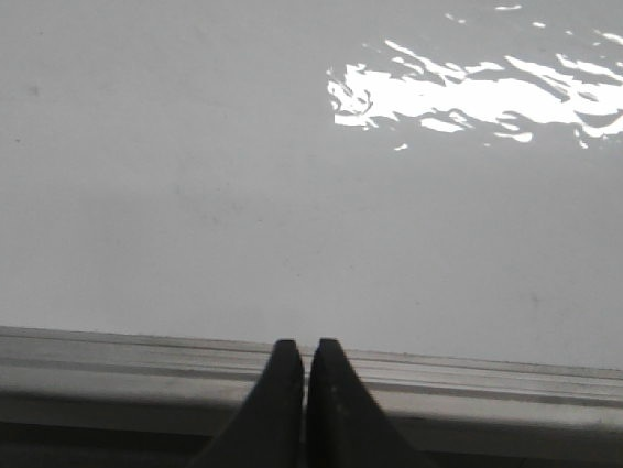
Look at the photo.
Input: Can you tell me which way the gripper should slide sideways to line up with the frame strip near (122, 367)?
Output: left
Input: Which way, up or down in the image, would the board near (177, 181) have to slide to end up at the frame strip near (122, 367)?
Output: down
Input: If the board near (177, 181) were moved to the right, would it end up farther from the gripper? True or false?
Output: False.
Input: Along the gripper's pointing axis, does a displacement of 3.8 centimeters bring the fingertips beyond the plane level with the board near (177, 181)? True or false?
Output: False.
